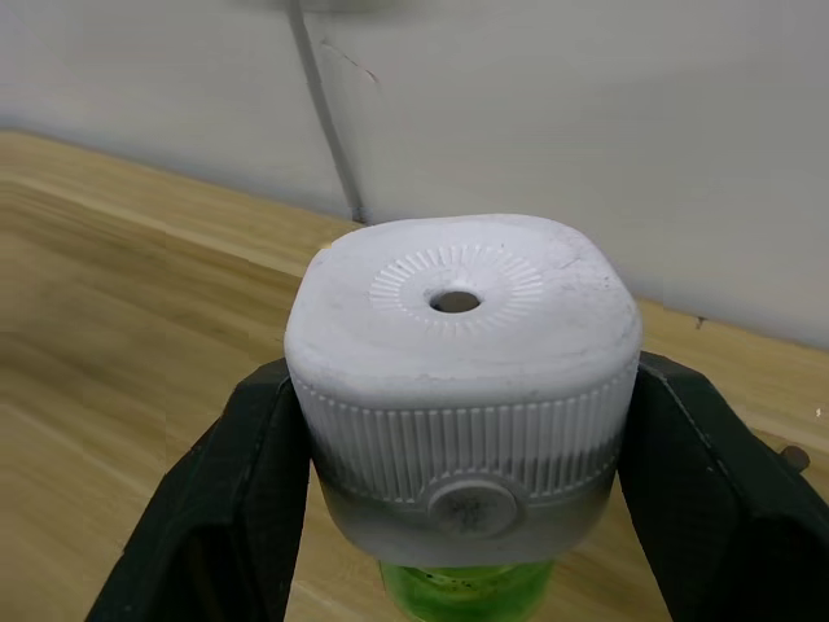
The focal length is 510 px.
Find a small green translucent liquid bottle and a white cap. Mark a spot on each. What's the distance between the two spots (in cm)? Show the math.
Small green translucent liquid bottle: at (482, 592), depth ≈ 8.9 cm
White cap: at (461, 350), depth ≈ 6.9 cm
Gap across the image ≈ 4.5 cm
Depth gap = 8.9 - 6.9 = 2.0 cm
Total distance = sqrt(gap across the image^2 + depth gap^2) = sqrt(4.5^2 + 2.0^2) = 4.9 cm
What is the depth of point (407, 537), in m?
0.080
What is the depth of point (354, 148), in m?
0.289
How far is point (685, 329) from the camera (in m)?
0.244
